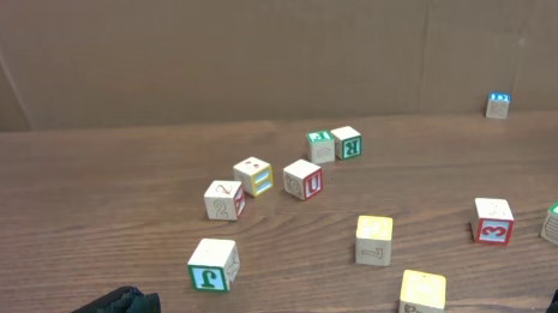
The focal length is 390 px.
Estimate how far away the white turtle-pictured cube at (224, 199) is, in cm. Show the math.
Actual size ≈ 4.0 cm
Edge pixels: (204, 199), (245, 201)
Size in the image = √((245 − 204)² + (201 − 199)²) = 41 px
Depth = focal length × actual size ÷ size in the image = 390 × 4.0 ÷ 41 = 38.0 cm
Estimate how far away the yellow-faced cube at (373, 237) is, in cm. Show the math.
Actual size ≈ 4.0 cm
Edge pixels: (372, 264), (375, 217)
Size in the image = √((375 − 372)² + (264 − 217)²) = 47 px
Depth = focal length × actual size ÷ size in the image = 390 × 4.0 ÷ 47 = 33.2 cm
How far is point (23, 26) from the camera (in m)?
0.572
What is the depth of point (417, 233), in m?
0.374
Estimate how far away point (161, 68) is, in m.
0.602
